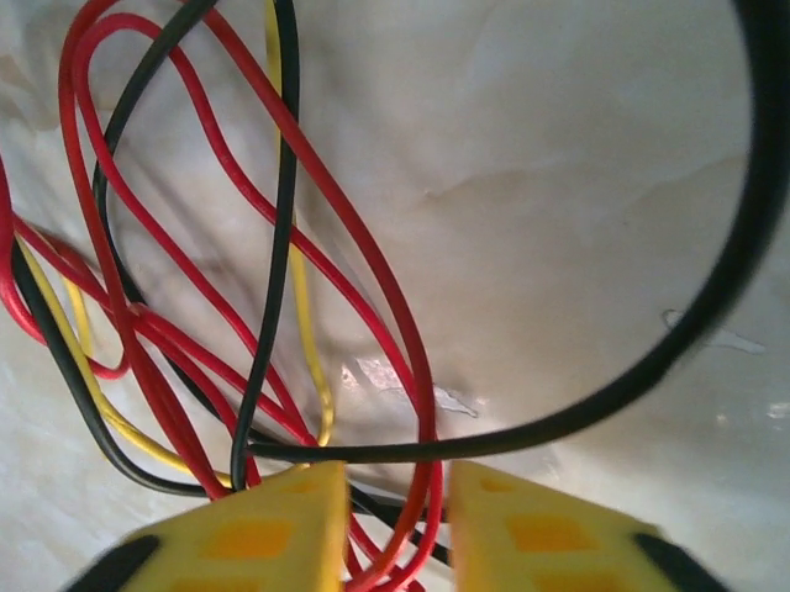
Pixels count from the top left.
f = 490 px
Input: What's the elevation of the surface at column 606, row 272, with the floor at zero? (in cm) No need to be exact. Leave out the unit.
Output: 0
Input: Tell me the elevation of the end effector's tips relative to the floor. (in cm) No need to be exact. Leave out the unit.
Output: 2
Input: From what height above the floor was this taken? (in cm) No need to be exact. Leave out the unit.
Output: 9
